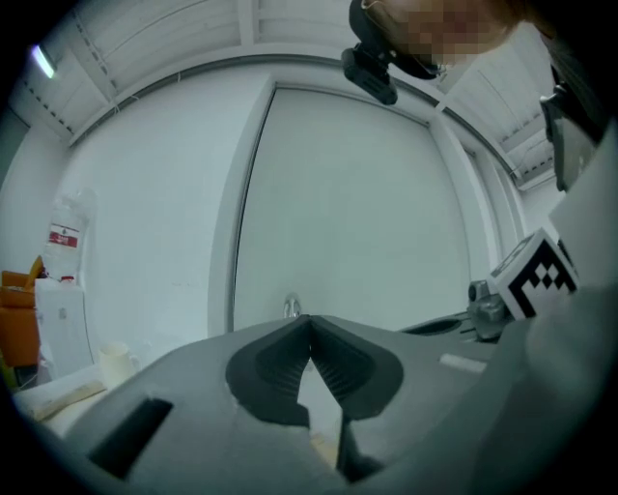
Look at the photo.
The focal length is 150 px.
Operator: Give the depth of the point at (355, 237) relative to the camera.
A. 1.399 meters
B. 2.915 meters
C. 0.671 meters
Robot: C
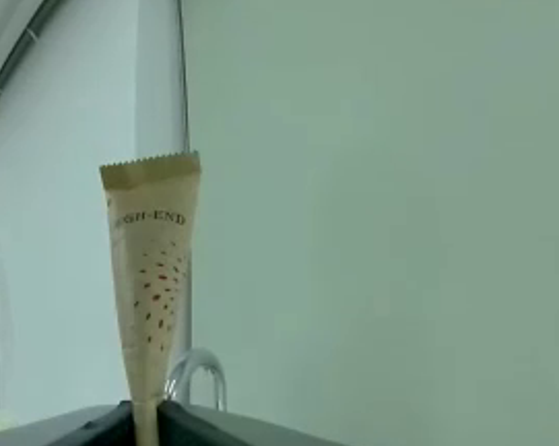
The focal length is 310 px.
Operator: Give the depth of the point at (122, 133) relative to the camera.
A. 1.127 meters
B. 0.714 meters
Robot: B
